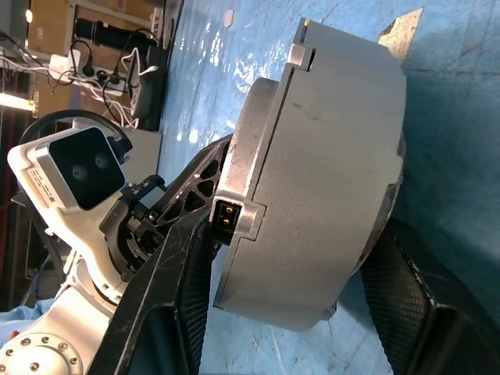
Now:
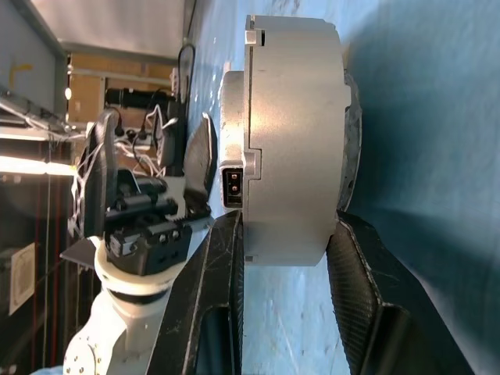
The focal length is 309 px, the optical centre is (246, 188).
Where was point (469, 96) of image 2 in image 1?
out of view
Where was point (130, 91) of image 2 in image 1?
[105, 25]
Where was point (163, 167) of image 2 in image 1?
[136, 118]
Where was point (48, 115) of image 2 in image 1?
[4, 37]
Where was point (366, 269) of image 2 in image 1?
on the gripper
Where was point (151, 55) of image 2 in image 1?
out of view
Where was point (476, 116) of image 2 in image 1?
out of view
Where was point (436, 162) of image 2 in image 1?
out of view
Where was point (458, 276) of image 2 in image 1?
on the gripper
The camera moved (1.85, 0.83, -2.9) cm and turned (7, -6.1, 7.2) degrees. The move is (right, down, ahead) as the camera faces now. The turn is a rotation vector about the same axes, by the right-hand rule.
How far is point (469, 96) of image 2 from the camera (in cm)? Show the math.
In image 1: out of view, so can't triangulate
Estimated depth: about 7.6 cm
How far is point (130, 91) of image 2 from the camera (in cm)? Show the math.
In image 1: (105, 25)
Lens distortion: small
Corrected for the turn = (105, 25) rotated by (-7, 6.1, -7.2) degrees = (134, 91)
Shift in x = 134 - 130 = 4 px, too small to triangulate
Estimated depth: about 105.0 cm
